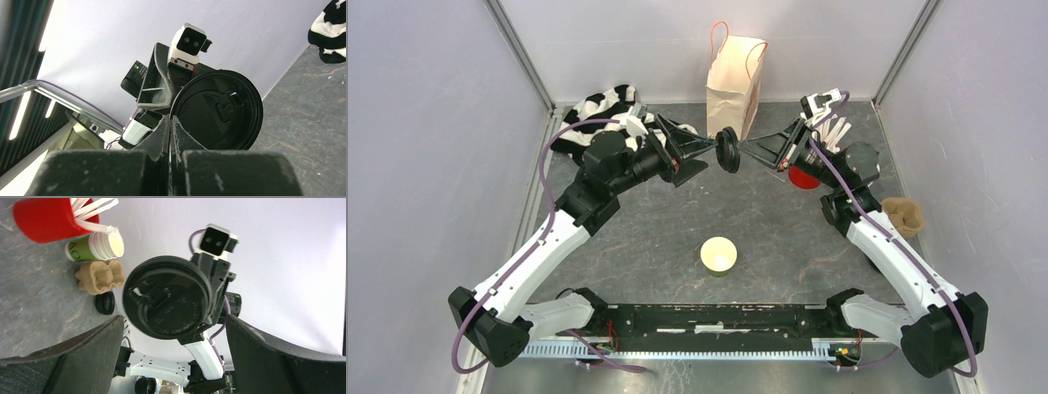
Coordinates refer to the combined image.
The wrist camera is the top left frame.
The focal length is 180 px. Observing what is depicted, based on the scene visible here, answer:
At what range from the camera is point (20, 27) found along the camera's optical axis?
7.228 ft

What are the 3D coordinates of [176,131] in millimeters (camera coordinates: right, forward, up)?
(2, 104, -19)

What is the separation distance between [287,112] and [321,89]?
116 millimetres

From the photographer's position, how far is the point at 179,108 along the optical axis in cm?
16.4

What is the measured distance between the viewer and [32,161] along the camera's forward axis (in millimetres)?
3873

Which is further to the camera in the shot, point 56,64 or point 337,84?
point 56,64

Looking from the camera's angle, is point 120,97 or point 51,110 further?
point 51,110

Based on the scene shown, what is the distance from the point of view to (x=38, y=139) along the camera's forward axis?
158.57 inches

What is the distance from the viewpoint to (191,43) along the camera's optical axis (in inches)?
11.83

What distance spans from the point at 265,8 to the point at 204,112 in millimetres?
727

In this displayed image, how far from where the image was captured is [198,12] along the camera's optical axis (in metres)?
0.71

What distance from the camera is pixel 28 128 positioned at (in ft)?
11.39

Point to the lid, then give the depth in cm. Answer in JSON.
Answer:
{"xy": [218, 110], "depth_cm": 17.2}

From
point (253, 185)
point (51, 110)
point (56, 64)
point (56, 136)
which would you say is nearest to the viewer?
point (253, 185)

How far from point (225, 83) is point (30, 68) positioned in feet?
10.88

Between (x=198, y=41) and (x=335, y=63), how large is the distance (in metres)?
0.50

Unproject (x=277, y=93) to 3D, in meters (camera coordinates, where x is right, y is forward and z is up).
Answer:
(0.414, 0.690, 0.021)

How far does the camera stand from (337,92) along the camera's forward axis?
0.47m
